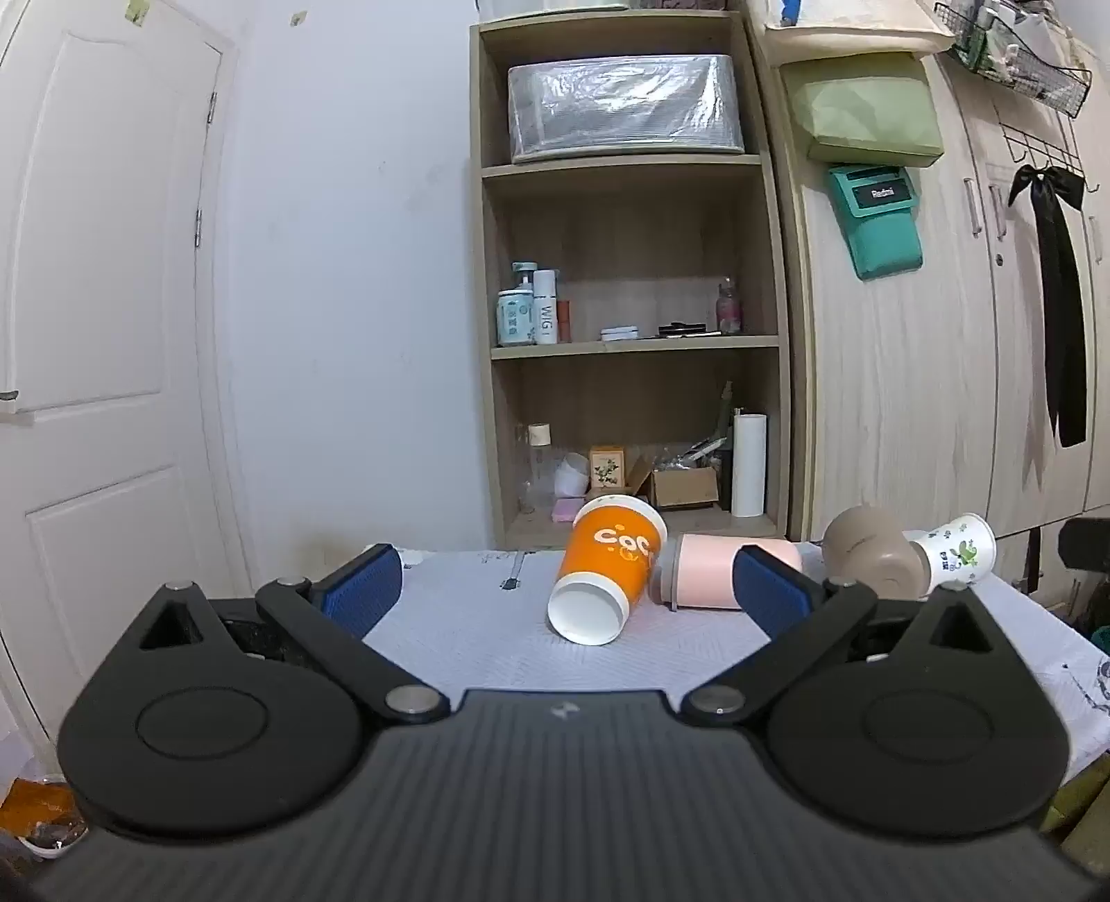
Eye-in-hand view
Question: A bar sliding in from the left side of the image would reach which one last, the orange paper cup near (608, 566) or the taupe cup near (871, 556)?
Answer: the taupe cup

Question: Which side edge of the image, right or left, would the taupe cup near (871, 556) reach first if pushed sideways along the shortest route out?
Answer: right

